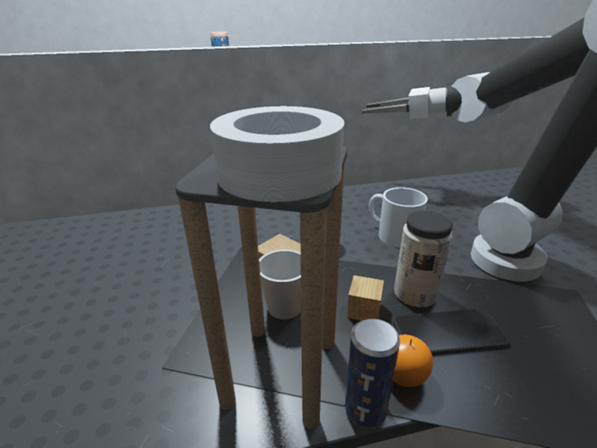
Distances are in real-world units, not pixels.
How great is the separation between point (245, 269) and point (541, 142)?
505mm

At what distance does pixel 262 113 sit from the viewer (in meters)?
0.35

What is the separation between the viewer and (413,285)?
59.8 cm

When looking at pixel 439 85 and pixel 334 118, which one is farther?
pixel 439 85

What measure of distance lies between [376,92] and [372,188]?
0.27 m

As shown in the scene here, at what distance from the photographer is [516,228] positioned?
2.081 ft

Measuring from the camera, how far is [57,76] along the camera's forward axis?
83.0 centimetres

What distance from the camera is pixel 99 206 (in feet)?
3.28

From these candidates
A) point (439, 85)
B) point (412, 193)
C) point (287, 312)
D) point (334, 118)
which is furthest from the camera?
point (439, 85)

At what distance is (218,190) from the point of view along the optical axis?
1.017 feet

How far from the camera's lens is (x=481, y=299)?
2.088ft

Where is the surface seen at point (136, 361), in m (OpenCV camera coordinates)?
(-0.237, 0.201, 0.535)

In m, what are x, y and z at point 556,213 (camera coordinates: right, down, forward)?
(0.458, -0.019, 0.652)

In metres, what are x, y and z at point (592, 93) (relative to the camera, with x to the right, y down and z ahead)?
(0.404, -0.179, 0.504)

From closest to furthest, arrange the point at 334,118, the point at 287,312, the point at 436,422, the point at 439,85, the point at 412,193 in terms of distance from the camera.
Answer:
the point at 334,118
the point at 436,422
the point at 287,312
the point at 412,193
the point at 439,85

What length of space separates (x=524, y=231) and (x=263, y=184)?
0.54m

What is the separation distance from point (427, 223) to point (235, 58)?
0.63 metres

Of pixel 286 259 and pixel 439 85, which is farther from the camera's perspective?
pixel 439 85

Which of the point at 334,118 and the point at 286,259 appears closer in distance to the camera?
the point at 334,118

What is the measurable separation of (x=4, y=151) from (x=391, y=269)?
938 mm

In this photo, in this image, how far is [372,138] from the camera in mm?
1082

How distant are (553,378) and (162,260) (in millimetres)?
686

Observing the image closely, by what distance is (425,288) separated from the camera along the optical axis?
595 mm
